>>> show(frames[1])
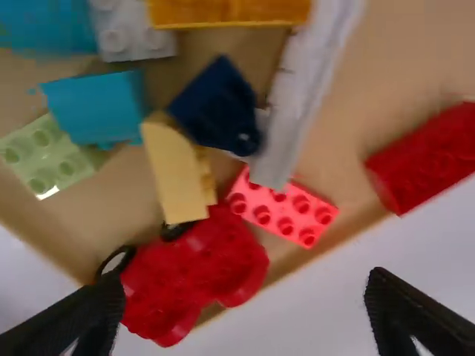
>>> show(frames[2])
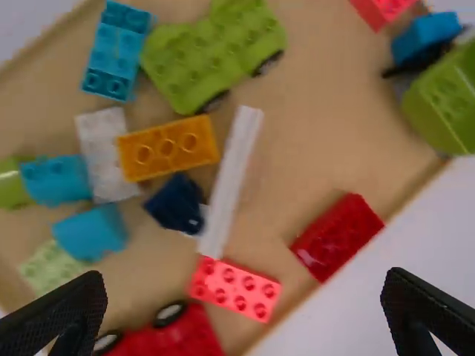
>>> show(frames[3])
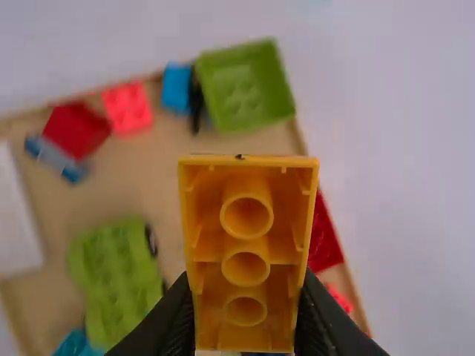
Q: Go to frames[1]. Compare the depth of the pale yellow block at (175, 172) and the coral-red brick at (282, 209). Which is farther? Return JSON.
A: {"result": "coral-red brick"}
